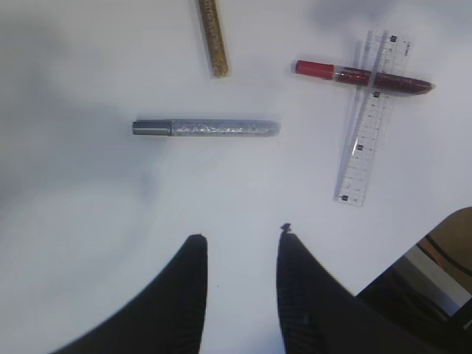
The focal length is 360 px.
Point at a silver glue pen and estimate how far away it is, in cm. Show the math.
Pixel: (163, 127)
Edge pixels: (133, 127), (279, 129)
Size in the image = sqrt((279 - 133)^2 + (129 - 127)^2) = 146 px
Physical size: about 12.9 cm
Distance from the camera = focal length * physical size / size in the image = 360 * 12.9 / 146 = 31.8 cm
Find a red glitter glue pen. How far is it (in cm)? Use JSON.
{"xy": [341, 74], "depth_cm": 32.5}
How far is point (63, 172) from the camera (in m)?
0.32
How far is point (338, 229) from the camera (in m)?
0.35
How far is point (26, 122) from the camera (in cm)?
31.4
